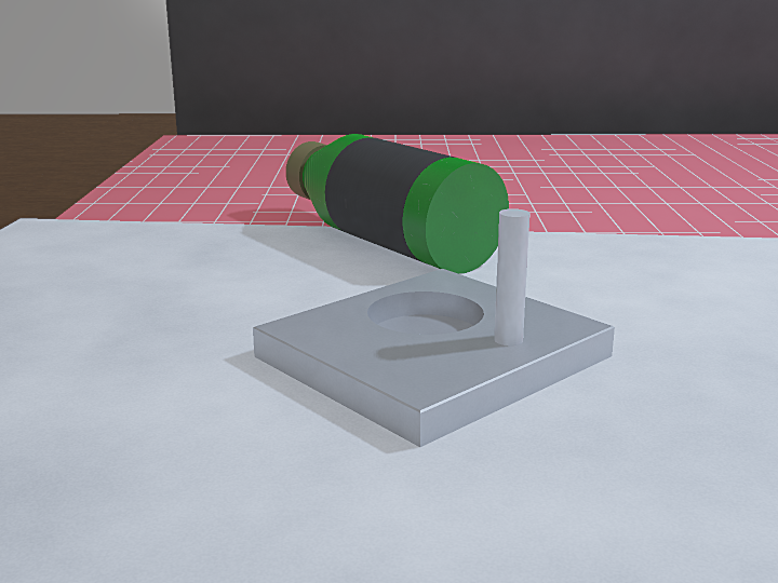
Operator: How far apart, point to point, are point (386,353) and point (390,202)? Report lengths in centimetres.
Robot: 12
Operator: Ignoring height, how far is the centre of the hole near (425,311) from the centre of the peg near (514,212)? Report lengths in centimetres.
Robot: 4
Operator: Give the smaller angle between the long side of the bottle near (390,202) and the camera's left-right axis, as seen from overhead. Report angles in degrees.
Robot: 52
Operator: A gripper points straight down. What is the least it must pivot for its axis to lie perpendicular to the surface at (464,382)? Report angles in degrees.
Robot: 0
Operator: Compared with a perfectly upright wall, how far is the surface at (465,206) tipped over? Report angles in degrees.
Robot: 0
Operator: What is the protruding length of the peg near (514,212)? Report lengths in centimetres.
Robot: 4
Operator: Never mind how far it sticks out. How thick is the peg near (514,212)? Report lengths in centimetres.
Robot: 1
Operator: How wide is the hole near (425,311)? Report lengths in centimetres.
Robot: 4
